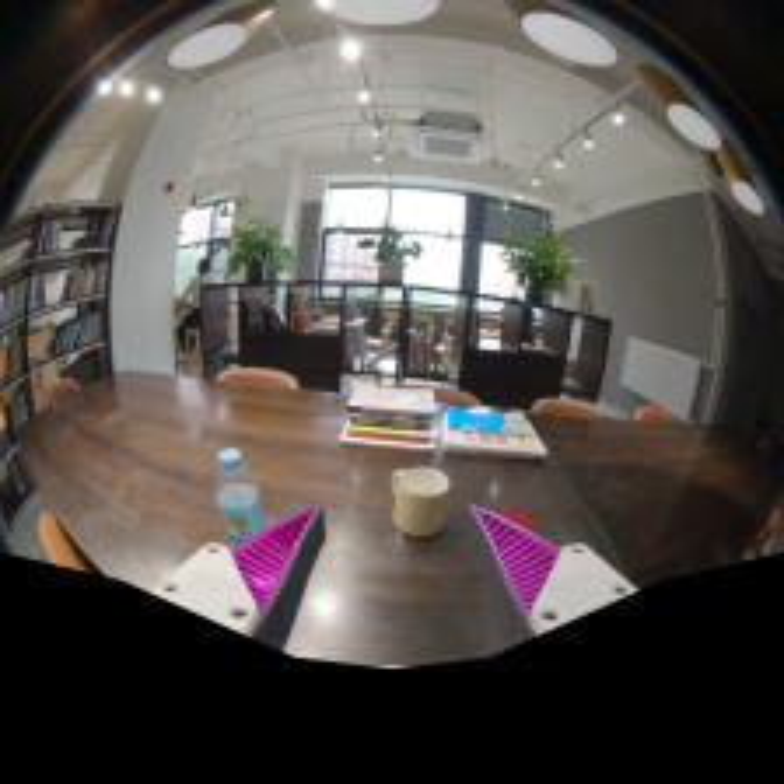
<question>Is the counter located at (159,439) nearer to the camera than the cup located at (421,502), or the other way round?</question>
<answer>the cup</answer>
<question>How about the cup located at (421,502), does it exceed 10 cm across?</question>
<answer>no</answer>
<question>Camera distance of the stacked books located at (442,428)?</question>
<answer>around 83.0 cm</answer>
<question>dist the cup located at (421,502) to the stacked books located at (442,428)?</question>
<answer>around 40.5 cm</answer>
